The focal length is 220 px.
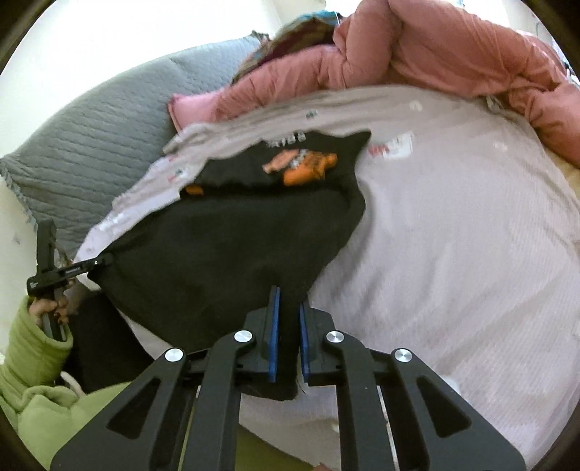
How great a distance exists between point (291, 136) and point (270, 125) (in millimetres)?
163

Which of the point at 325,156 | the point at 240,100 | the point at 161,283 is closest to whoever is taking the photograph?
the point at 161,283

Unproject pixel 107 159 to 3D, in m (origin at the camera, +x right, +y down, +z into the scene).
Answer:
(-0.762, -0.331, 0.664)

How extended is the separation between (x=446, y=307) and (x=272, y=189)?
0.27m

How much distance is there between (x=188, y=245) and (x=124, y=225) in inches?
15.02

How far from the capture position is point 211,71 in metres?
1.04

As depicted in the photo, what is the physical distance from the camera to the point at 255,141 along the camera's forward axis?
540 millimetres

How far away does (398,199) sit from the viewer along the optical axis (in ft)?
0.75

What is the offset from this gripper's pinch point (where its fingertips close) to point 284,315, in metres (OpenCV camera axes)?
(-0.003, 0.004, -0.018)

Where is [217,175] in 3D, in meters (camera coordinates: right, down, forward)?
(-0.136, -0.122, 0.403)

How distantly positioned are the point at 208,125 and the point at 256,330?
92.1 centimetres

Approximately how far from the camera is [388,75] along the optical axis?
19.41 inches

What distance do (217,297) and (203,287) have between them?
0.03 m

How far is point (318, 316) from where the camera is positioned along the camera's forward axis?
9.4 cm

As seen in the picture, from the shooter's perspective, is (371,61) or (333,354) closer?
(333,354)

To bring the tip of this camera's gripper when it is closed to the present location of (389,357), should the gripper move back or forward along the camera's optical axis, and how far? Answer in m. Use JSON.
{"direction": "back", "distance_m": 0.062}

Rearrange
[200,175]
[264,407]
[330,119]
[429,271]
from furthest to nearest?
[330,119] → [200,175] → [429,271] → [264,407]

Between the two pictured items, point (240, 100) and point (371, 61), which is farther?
point (240, 100)

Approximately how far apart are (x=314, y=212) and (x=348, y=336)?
0.632 feet

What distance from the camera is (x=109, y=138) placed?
0.65 metres

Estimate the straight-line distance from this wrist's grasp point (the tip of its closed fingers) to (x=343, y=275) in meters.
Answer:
0.07

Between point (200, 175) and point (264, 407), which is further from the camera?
point (200, 175)

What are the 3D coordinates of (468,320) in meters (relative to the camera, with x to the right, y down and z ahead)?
(0.129, 0.058, 0.111)

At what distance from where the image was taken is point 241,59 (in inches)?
48.18

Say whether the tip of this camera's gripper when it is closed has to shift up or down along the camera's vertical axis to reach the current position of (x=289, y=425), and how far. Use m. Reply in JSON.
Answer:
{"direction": "down", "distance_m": 0.094}

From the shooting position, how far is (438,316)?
0.13 meters

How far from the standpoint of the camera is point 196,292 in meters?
0.22
